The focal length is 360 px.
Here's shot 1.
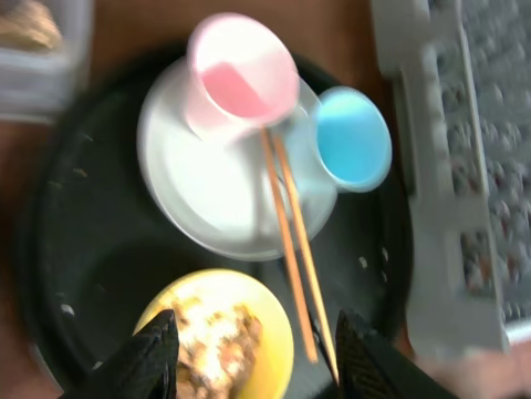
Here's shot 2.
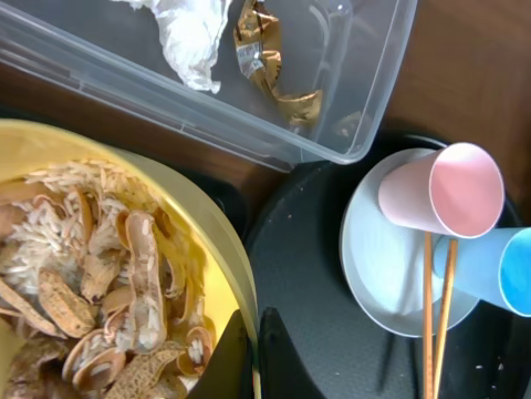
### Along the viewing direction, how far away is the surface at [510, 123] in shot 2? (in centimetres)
44.0cm

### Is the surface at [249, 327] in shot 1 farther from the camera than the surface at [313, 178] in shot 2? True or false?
false

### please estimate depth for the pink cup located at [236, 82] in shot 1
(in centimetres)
27.0cm

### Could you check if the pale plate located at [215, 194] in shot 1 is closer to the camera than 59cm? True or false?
true

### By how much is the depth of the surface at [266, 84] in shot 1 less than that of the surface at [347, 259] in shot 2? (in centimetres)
6.7cm

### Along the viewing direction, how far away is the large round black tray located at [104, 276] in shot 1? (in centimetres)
27.5cm

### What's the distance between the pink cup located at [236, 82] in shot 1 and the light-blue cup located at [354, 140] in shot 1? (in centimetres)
11.3cm

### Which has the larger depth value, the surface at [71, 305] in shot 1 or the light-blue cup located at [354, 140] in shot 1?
the light-blue cup located at [354, 140] in shot 1

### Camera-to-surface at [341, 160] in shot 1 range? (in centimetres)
30.5cm

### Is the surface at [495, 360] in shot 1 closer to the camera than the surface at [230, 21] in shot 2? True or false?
false

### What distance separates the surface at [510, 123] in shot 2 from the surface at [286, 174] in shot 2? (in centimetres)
30.5cm

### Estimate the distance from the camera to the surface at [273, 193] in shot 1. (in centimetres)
32.9cm

